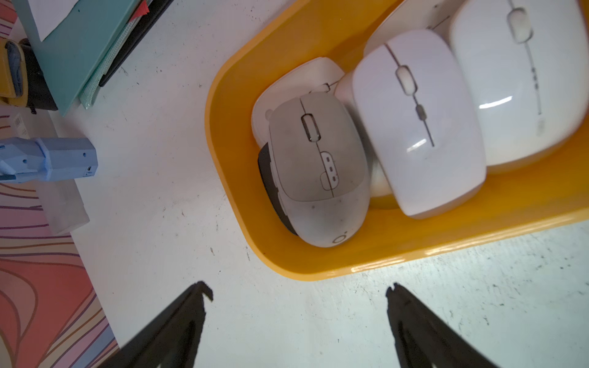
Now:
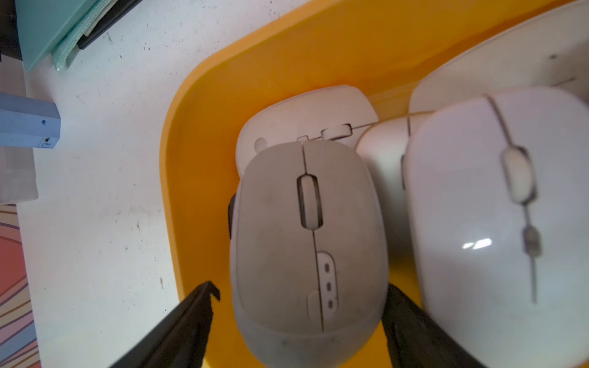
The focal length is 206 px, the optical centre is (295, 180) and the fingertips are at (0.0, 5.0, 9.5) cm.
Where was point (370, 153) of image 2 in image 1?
[343, 97]
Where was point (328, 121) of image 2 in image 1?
[312, 84]
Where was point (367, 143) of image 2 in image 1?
[340, 90]
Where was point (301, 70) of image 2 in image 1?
[288, 54]
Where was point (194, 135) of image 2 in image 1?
[224, 118]
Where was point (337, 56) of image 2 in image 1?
[309, 39]
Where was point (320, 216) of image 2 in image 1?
[319, 133]
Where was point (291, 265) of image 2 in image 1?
[307, 164]
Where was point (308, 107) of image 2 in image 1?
[297, 79]
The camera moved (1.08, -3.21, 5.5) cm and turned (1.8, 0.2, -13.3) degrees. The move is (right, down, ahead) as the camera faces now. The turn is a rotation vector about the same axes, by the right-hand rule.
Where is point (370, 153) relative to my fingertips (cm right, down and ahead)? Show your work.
Match in image 1: (343, 97)
Lens distortion: small, but non-square pixels can throw off triangulation
Depth by eye: about 9.8 cm
Right of the camera = (x - centre x) * depth / focal length = (370 - 295) * 9.8 / 206 = 3.6 cm
Down from the camera = (y - centre y) * depth / focal length = (153 - 180) * 9.8 / 206 = -1.3 cm
Offset = (right, down, depth) - fingertips = (3.6, -1.3, 9.8) - (0.0, 5.0, 9.5) = (3.6, -6.3, 0.3) cm
Would closing now pinch that exact spot? no
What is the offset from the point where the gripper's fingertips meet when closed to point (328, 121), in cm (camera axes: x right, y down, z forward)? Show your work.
Match in image 1: (312, 84)
Lens distortion: small, but non-square pixels can throw off triangulation
Depth by eye: about 11.6 cm
Right of the camera: about 1.9 cm
Down from the camera: about -3.1 cm
Offset = (right, down, depth) - fingertips = (1.9, -3.1, 11.6) - (0.0, 5.0, 9.5) = (1.9, -8.1, 2.1) cm
Would closing now pinch that exact spot? no
